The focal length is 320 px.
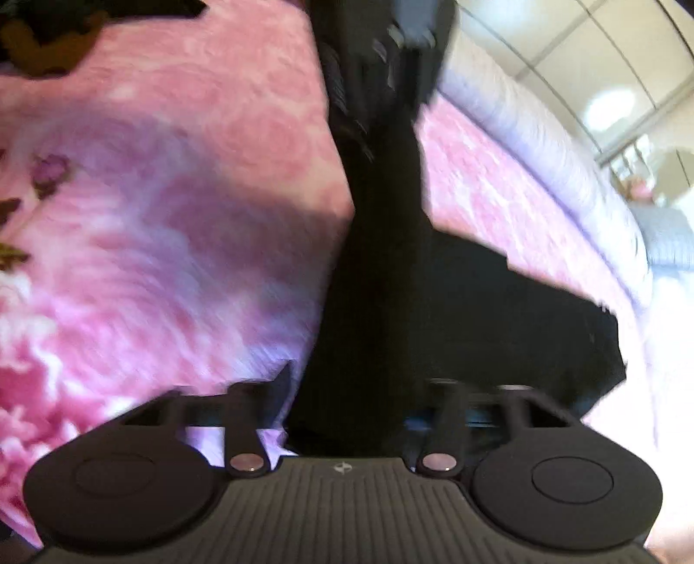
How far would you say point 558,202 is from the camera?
73.9cm

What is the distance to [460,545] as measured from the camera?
3.3 cm

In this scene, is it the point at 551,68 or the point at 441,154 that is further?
the point at 551,68

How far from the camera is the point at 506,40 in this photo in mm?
1271

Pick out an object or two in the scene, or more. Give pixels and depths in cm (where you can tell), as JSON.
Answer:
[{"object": "black garment", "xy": [434, 312]}, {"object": "bedspread", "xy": [152, 208], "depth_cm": 18.5}, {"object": "mirrored wardrobe", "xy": [607, 78]}]

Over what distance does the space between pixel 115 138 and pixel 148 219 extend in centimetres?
9.5

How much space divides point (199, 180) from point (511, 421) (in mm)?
240

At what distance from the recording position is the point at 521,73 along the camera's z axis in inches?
54.99

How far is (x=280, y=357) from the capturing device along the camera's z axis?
0.185 meters

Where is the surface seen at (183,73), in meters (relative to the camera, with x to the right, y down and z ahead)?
(-0.177, -0.238, 0.265)

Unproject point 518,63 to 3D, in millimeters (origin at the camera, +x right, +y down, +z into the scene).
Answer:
(1048, -1347, 1356)

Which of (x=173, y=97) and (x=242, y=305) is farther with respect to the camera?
(x=173, y=97)

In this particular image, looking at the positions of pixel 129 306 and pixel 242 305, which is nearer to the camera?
pixel 129 306

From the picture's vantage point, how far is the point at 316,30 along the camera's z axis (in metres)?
0.089

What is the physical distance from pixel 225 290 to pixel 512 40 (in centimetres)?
209.1

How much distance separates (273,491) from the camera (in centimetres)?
4.6

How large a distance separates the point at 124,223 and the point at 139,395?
0.110m

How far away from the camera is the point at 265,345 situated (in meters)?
0.184
